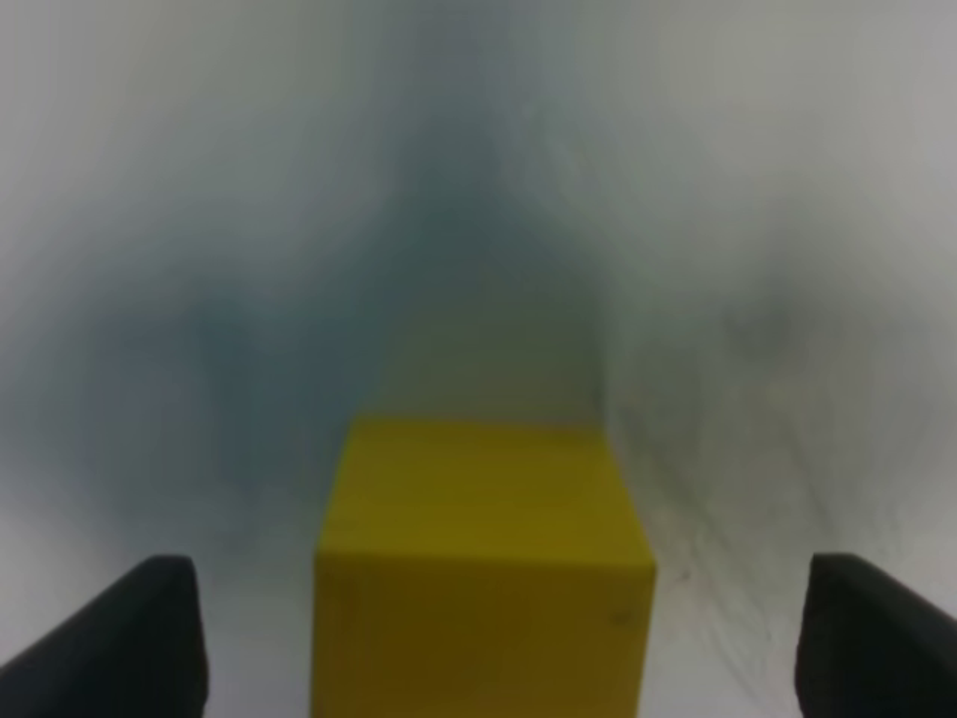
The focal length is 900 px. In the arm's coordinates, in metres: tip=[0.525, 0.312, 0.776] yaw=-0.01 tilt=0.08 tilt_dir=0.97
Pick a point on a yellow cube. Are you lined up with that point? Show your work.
Yellow cube: at (486, 564)
Spot straight below the gripper: (511, 585)
Offset right in the picture ≈ -0.004 m
Offset up in the picture ≈ 0.011 m
Picture right, in the arm's axes = (cos(yaw), sin(yaw)) = (cos(-0.01), sin(-0.01)) = (1.000, -0.010)
Picture up, in the arm's axes = (-sin(yaw), cos(yaw)) = (0.010, 1.000)
Move = offset right · picture right + offset up · picture up = -0.004 · (1.000, -0.010) + 0.011 · (0.010, 1.000) = (-0.004, 0.011) m
Target = tip + move = (0.525, 0.312) + (-0.004, 0.011) = (0.521, 0.323) m
Distance to move = √((-0.004)² + 0.011²) = 0.012 m
Lined up (within 0.02 m)? 0.012 < 0.02, so yes
